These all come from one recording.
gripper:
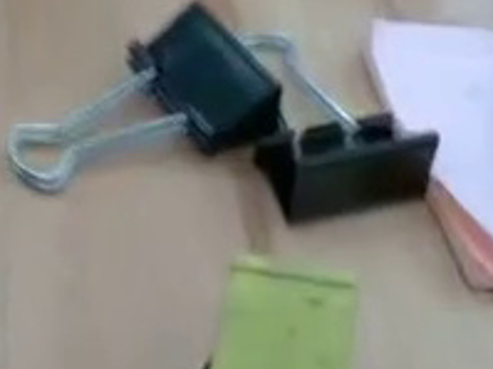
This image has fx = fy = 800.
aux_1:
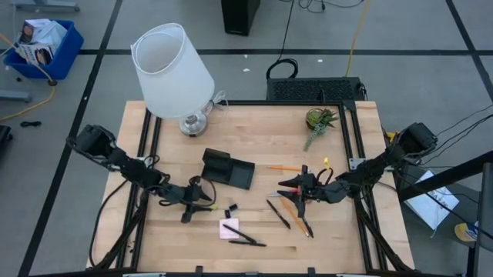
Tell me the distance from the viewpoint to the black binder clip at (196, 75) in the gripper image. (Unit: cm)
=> 17.2 cm.
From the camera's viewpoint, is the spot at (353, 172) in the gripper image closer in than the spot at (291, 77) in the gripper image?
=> Yes.
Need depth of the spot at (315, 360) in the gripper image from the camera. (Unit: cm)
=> 11.3 cm.
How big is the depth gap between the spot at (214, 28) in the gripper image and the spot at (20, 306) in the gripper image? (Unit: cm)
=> 4.1 cm.
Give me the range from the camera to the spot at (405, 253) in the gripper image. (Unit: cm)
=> 16.0 cm.
